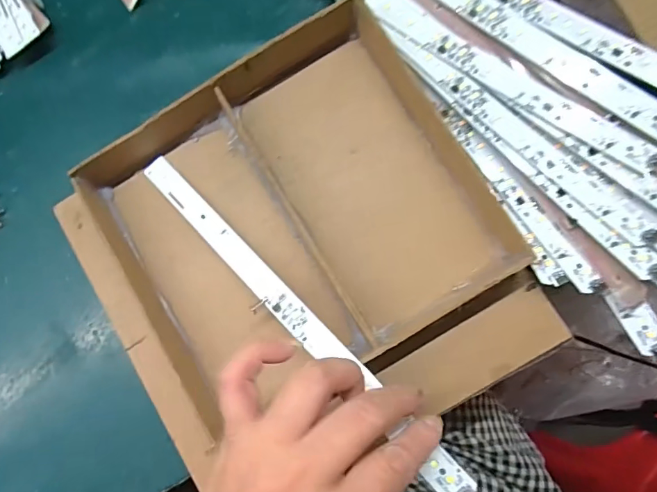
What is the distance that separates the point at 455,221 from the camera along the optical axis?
30.1cm

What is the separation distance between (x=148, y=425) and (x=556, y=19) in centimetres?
37.2

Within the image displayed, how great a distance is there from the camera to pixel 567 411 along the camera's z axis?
2.202 feet

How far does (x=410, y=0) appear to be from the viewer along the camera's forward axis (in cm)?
31.9

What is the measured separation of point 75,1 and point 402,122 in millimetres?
264

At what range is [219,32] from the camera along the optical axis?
33.4 centimetres

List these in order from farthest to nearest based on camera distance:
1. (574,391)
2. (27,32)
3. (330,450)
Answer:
(574,391) > (27,32) > (330,450)

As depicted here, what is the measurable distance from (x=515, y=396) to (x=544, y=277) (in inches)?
21.25

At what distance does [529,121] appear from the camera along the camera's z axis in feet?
0.971

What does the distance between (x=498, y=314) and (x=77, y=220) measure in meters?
0.296

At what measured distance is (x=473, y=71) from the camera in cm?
30.3

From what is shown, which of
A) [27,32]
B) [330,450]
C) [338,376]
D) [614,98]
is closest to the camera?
[330,450]

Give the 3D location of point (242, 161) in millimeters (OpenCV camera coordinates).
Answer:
(-61, -58, 314)

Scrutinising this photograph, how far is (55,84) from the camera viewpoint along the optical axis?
1.081 ft

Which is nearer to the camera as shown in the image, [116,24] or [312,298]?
[312,298]

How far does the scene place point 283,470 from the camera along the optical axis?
17.5 centimetres

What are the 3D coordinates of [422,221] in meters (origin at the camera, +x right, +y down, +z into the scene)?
(0.061, -0.015, 0.304)

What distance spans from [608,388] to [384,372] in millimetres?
506

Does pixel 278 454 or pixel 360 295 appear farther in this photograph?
pixel 360 295

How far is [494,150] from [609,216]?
76mm

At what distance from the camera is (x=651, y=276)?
0.872 feet

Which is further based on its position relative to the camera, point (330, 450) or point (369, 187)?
point (369, 187)

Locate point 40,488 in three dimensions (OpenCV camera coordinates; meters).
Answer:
(-0.200, 0.169, 0.284)
